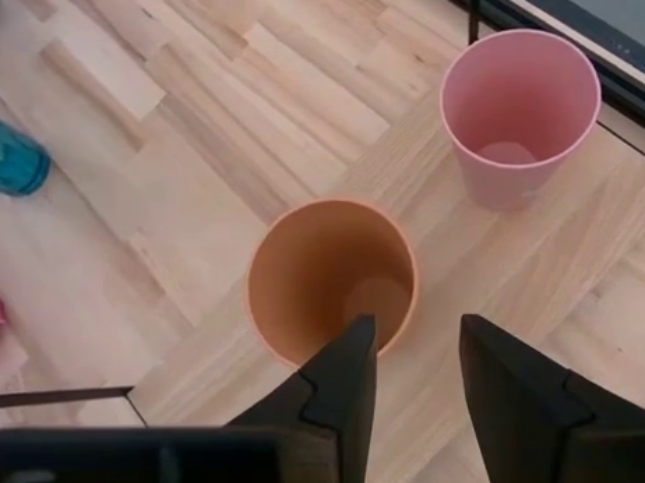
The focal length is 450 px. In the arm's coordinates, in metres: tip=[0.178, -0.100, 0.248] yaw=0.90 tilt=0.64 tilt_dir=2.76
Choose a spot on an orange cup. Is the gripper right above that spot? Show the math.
Orange cup: pixel (332, 281)
Going straight down, the gripper lands at: (463, 360)
Offset right in the image ≈ -0.083 m
Offset up in the image ≈ 0.049 m
Image right, in the arm's axes = (cos(yaw), sin(yaw)) = (cos(0.90), sin(0.90)) = (0.622, 0.783)
Image up, in the arm's axes = (-sin(yaw), cos(yaw)) = (-0.783, 0.622)
Move = offset right * image right + offset up * image up = -0.083 * (0.622, 0.783) + 0.049 * (-0.783, 0.622) = (-0.090, -0.035) m
Target = tip + move = (0.178, -0.100) + (-0.090, -0.035) = (0.088, -0.135) m
Distance to move = sqrt((-0.090)^2 + (-0.035)^2) = 0.097 m
Lined up (within 0.02 m)? 0.097 >= 0.02, so no
